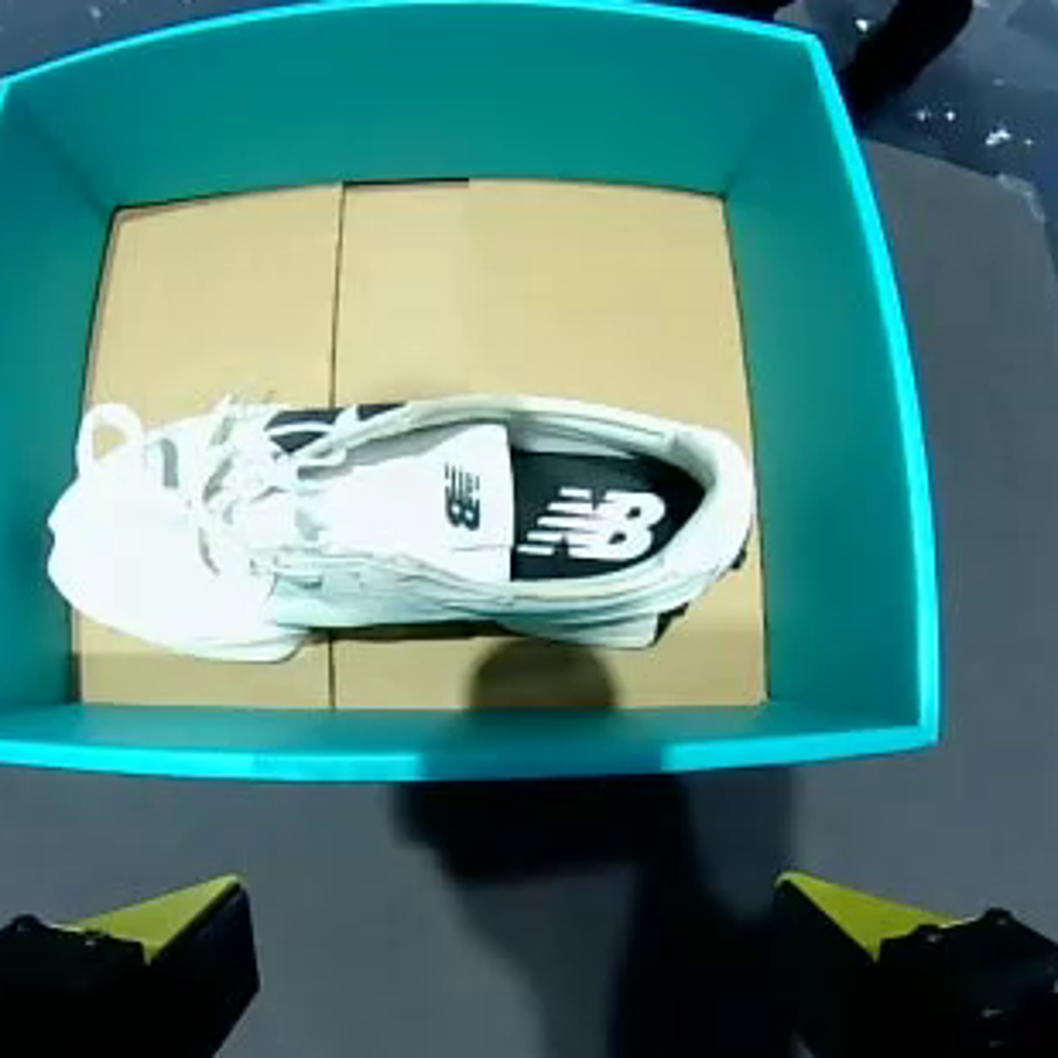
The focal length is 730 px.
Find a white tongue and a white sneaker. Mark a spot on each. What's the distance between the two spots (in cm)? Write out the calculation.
White tongue: at (433, 491), depth ≈ 24.0 cm
White sneaker: at (241, 529), depth ≈ 23.8 cm
Offset in the image plane ≈ 6.8 cm
Depth offset = 24.0 - 23.8 = 0.2 cm
Distance = sqrt(offset in the image plane^2 + depth offset^2) = sqrt(6.8^2 + 0.2^2) = 6.8 cm
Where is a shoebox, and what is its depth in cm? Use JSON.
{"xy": [378, 200], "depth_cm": 33.9}
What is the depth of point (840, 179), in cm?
22.5
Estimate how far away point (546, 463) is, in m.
0.287
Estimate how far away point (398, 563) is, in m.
0.230
